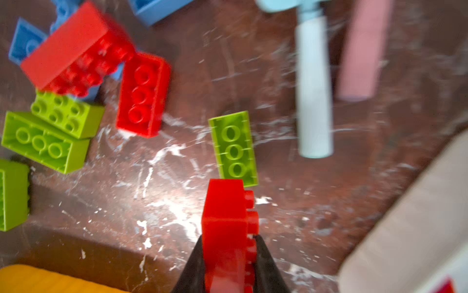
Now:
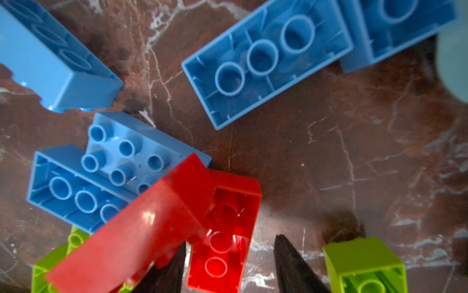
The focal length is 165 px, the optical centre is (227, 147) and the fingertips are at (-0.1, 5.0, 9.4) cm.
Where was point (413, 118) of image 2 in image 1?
[263, 34]
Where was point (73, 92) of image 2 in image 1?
out of view
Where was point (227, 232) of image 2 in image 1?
[145, 89]
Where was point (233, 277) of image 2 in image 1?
[147, 122]
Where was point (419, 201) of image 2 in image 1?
[271, 91]
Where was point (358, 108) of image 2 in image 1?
[233, 25]
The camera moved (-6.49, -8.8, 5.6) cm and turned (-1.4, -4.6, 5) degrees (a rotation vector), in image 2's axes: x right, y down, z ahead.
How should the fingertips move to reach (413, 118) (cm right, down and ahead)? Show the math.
In image 1: (263, 34)
Lens distortion: small
Without the rotation = (263, 34) rotated by (1.4, 4.6, -5) degrees = (267, 22)
Shift in x = 267 − 413 = -146 px
Pixels from centre = 267 − 227 = 40 px
Depth = (focal length × move right − pixels from centre × move ahead) / shift = (165 × (-6.49) − 40 × 5.6) / (-146) = (-1070.85 − 224) / (-146) = -1294.85 / (-146) = 8.9 cm
Right of the camera = (x − centre x) × depth / focal length = (413 − 227) × 8.9 / 165 = 10.0 cm
Down from the camera = (y − centre y) × depth / focal length = (118 − 147) × 8.9 / 165 = -1.6 cm
From the fingertips = (right, down, depth) − fingertips = (10.0, -1.6, 8.9) − (-0.1, 5.0, 9.4) = (10.1, -6.6, -0.5) cm
Would the fingertips close on that exact spot? no
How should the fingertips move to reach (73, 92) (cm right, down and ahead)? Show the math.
In image 1: out of view, so can't triangulate
Depth ≈ 7.7 cm
Right of the camera ≈ -7.2 cm
Down from the camera ≈ -2.4 cm
From the fingertips = (right, down, depth) − fingertips = (-7.2, -2.4, 7.7) − (-0.1, 5.0, 9.4) = (-7.1, -7.4, -1.7) cm
Would the fingertips close on that exact spot? no
